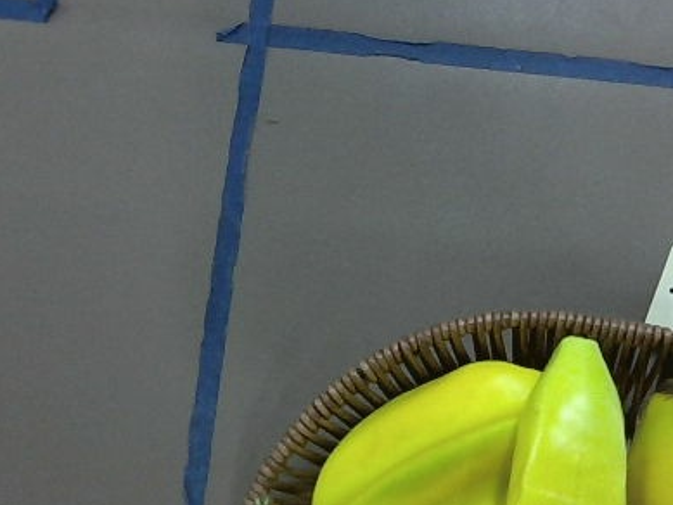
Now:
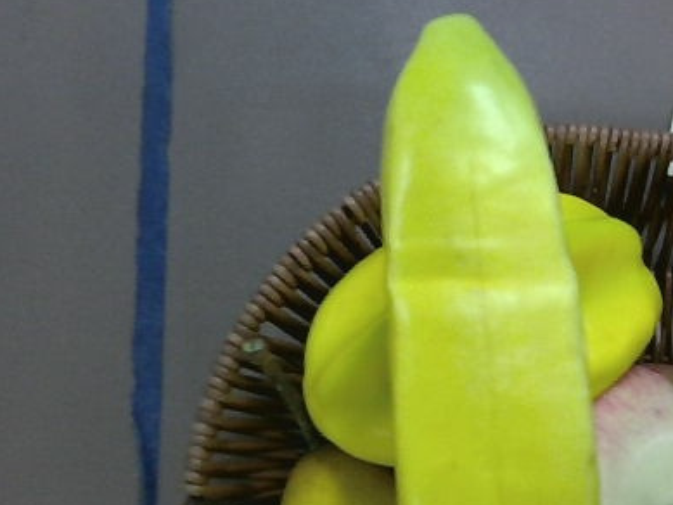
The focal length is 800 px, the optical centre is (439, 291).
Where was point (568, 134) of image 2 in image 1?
[548, 320]
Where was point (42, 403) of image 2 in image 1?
[117, 467]
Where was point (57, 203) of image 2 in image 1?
[144, 307]
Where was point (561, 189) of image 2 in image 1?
[542, 353]
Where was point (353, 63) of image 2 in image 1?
[391, 210]
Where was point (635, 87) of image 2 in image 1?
[631, 249]
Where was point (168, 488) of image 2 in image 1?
out of view
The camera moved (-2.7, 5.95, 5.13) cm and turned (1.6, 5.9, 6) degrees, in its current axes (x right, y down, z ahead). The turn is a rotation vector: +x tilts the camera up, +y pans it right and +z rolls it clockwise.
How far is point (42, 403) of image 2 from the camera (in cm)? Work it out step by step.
In image 1: (117, 467)
Lens distortion: small
Without the rotation = (117, 467) rotated by (-1.6, -5.9, -6) degrees = (37, 539)
Disparity in y = 539 - 403 = 136 px
Pixels from centre = 539 - 291 = 248 px
Depth = (focal length · move down - pixels from centre · move ahead) / disparity = (800 · 5.95 - 248 · 5.13) / 136 = (4760 - 1272.24) / 136 = 3487.76 / 136 = 25.6 cm
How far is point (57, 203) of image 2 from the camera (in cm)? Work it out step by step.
In image 1: (144, 307)
Lens distortion: small
Without the rotation = (144, 307) rotated by (-1.6, -5.9, -6) degrees = (51, 367)
Disparity in y = 367 - 203 = 164 px
Pixels from centre = 367 - 291 = 76 px
Depth = (focal length · move down - pixels from centre · move ahead) / disparity = (800 · 5.95 - 76 · 5.13) / 164 = (4760 - 389.88) / 164 = 4370.12 / 164 = 26.6 cm
